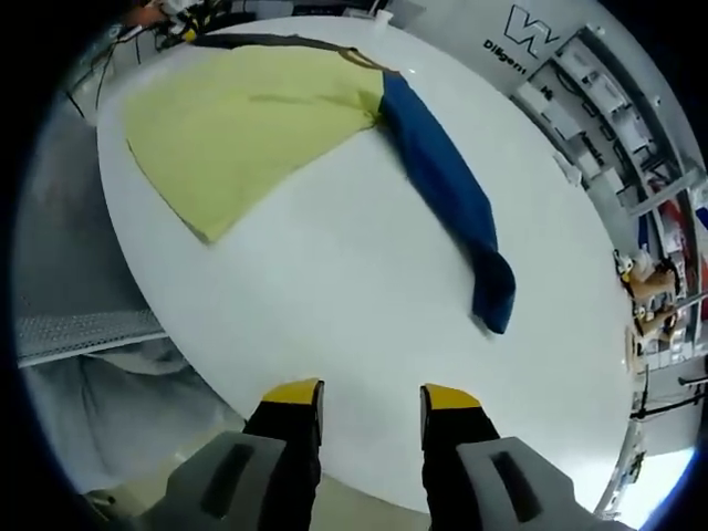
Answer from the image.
<question>What's the distance to the spot at (225, 178) from the camera position (mm)?</question>
<answer>roughly 153 mm</answer>
<question>What's the distance to the spot at (349, 144) from the camera position (mm)?</question>
<answer>roughly 208 mm</answer>
<question>What's the distance to the spot at (212, 174) from the camera position (mm)?</question>
<answer>roughly 150 mm</answer>
<question>What's the distance to the spot at (355, 149) from the camera position (mm)?</question>
<answer>roughly 208 mm</answer>
